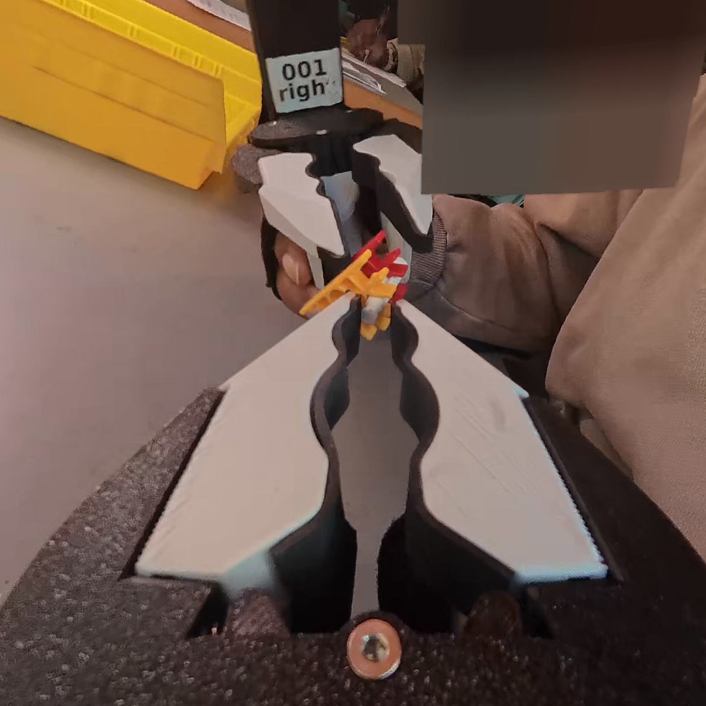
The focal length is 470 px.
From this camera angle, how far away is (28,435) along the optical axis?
0.665 feet

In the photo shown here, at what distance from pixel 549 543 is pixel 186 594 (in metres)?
0.050

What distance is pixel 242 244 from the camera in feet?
1.313

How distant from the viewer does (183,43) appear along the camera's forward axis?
54.4 centimetres

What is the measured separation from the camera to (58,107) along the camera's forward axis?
1.335 feet

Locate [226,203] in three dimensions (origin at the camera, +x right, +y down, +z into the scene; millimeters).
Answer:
(-116, -141, 452)

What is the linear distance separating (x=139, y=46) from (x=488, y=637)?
0.455 metres

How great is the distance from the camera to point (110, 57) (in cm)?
38.0

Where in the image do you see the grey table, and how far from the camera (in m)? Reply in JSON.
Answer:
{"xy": [6, 337], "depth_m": 0.238}

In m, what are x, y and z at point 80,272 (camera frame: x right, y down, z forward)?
(-0.161, -0.049, 0.295)

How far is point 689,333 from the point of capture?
23.9 cm

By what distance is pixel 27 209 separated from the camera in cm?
32.5

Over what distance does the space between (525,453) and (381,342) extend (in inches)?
11.24

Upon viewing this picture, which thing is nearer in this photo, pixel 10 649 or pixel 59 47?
pixel 10 649

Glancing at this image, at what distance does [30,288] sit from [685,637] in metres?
0.311

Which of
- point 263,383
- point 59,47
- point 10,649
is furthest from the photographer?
point 59,47

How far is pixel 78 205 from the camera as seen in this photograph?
1.155 ft
